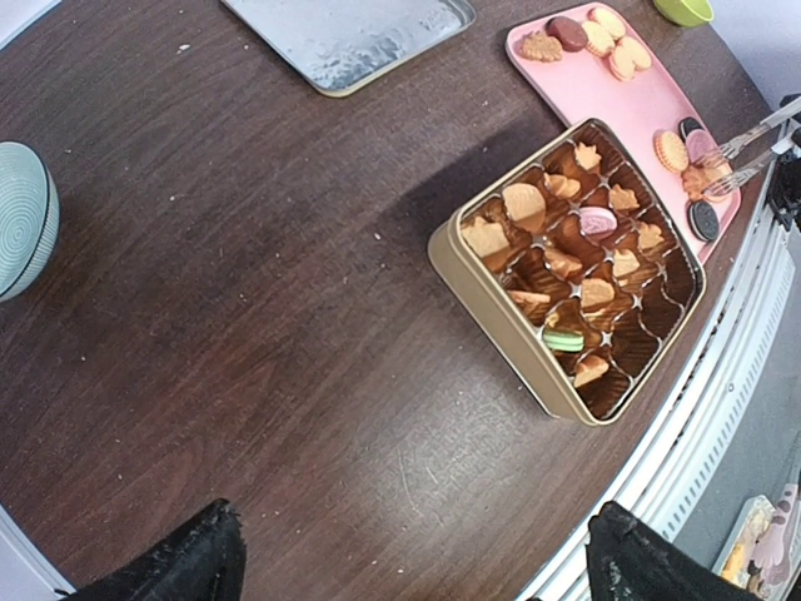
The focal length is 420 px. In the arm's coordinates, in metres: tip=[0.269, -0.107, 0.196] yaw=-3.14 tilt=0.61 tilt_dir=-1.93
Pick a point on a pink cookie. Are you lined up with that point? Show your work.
Pink cookie: at (598, 219)
Going straight down, the gripper lands at: (349, 429)
Error right in the image ~ 0.179 m
Error up in the image ~ 0.153 m
Image right, in the arm's axes = (cos(yaw), sin(yaw)) = (cos(-3.14), sin(-3.14)) = (-1.000, -0.002)
Image up, in the arm's axes = (-sin(yaw), cos(yaw)) = (0.002, -1.000)
Move = error right * image right + error up * image up = 0.179 * (-1.000, -0.002) + 0.153 * (0.002, -1.000) = (-0.179, -0.153) m
New position = tip + move = (0.269, -0.107) + (-0.179, -0.153) = (0.090, -0.260) m
Distance to move = sqrt((-0.179)**2 + (-0.153)**2) = 0.235 m
Lined up (within 0.02 m)? 0.235 >= 0.02, so no
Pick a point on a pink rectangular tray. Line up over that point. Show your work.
Pink rectangular tray: at (577, 84)
Going straight down, the gripper lands at: (349, 429)
Error right in the image ~ 0.214 m
Error up in the image ~ 0.321 m
Image right, in the arm's axes = (cos(yaw), sin(yaw)) = (cos(-3.14), sin(-3.14)) = (-1.000, -0.002)
Image up, in the arm's axes = (-sin(yaw), cos(yaw)) = (0.002, -1.000)
Move = error right * image right + error up * image up = 0.214 * (-1.000, -0.002) + 0.321 * (0.002, -1.000) = (-0.213, -0.321) m
New position = tip + move = (0.269, -0.107) + (-0.213, -0.321) = (0.056, -0.428) m
Distance to move = sqrt((-0.213)**2 + (-0.321)**2) = 0.385 m
Lined up already (within 0.02 m)? 0.385 >= 0.02, so no
